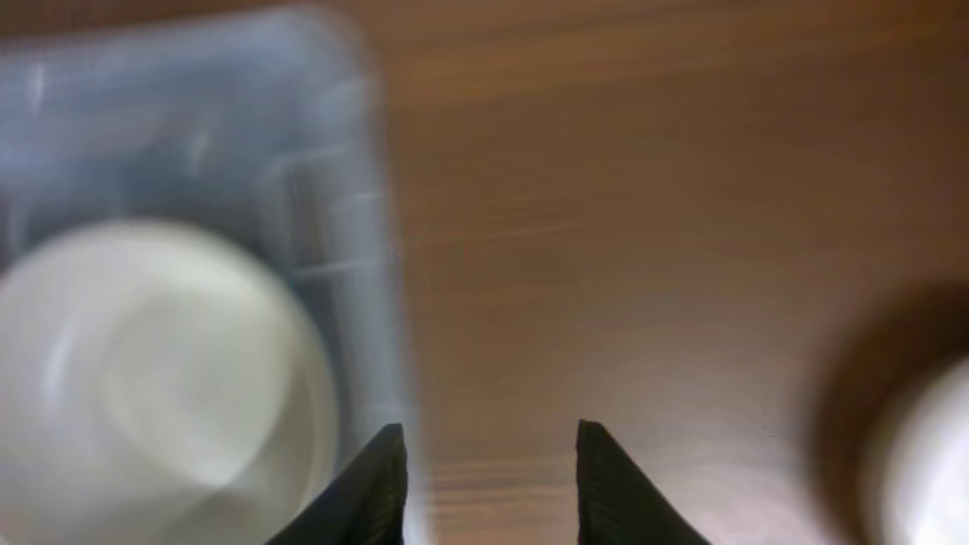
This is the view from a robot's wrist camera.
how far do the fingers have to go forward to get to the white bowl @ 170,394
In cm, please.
17.6 cm.
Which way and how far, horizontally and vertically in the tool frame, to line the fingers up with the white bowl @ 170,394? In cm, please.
19.8 cm to the left, then 12.9 cm down.
